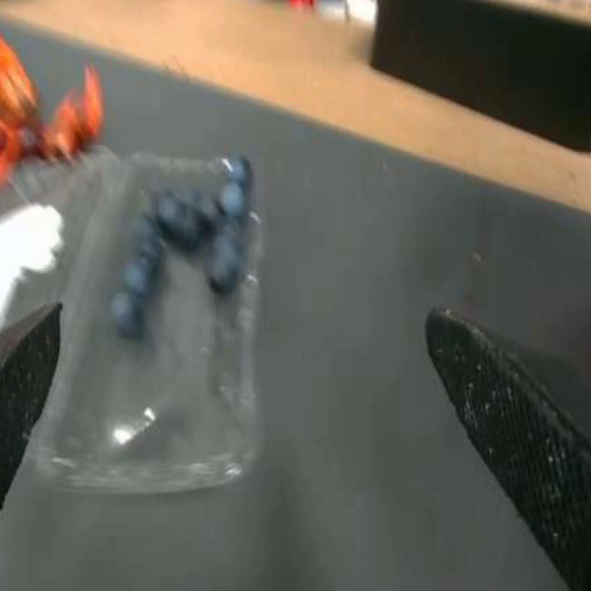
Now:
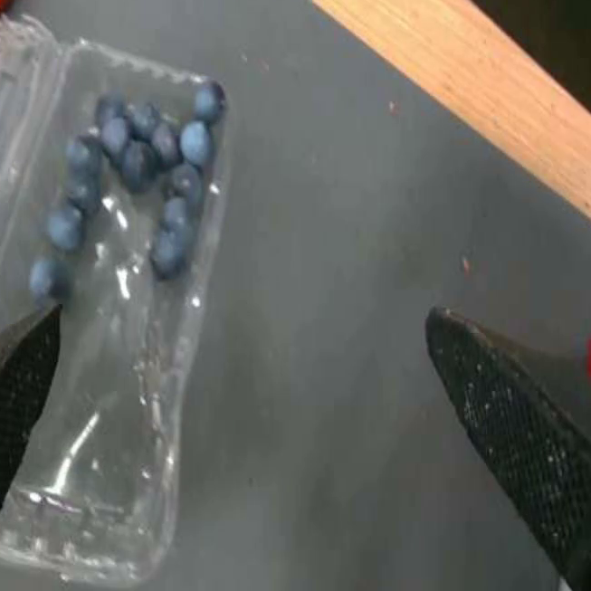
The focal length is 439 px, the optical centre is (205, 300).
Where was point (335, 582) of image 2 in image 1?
[416, 511]
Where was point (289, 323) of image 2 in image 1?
[331, 320]
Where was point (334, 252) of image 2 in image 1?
[360, 267]
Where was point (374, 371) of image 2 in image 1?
[414, 343]
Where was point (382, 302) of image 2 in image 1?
[409, 294]
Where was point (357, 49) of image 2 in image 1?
[350, 138]
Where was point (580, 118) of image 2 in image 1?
[550, 149]
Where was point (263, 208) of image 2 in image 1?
[294, 247]
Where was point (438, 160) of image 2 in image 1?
[434, 194]
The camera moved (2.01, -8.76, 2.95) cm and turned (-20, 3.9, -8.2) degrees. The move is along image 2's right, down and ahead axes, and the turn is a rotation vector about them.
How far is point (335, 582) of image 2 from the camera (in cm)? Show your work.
Same point in image 1: (416, 511)
Lens distortion: small, but non-square pixels can throw off triangulation
Depth: about 20.5 cm
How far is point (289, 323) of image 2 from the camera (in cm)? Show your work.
Same point in image 1: (331, 320)
Lens distortion: small
Corrected for the turn = (331, 320) rotated by (20, -3.9, 8.2) degrees = (310, 181)
Disparity in y = 181 - 323 = -142 px
Pixels from centre = 181 - 300 = -119 px
Depth = (focal length * move down - pixels from centre * move ahead) / disparity = (439 * (-8.76) - (-119) * 2.95) / (-142) = (-3845.64 - (-351.05)) / (-142) = -3494.59 / (-142) = 24.6 cm
